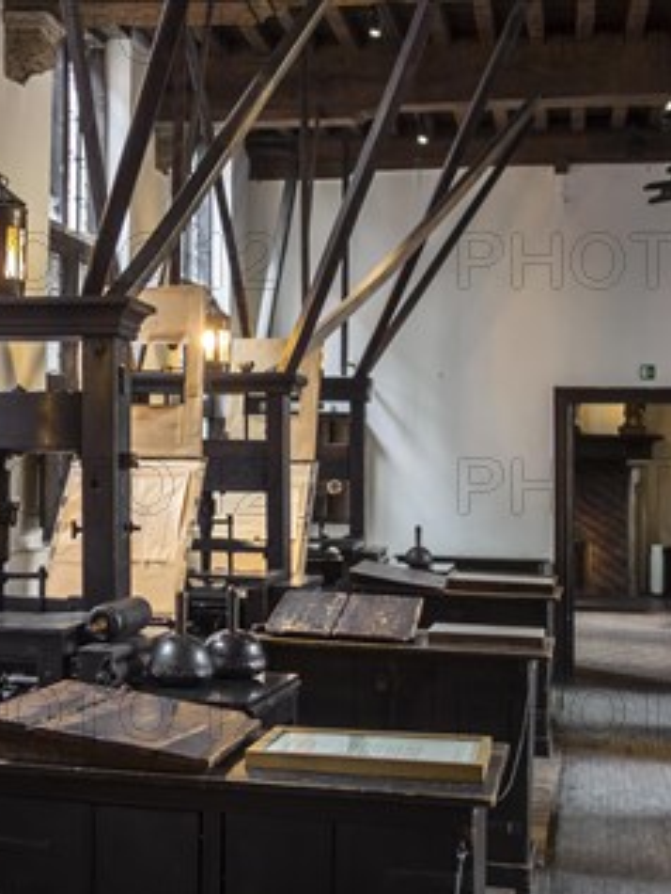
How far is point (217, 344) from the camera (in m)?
7.922
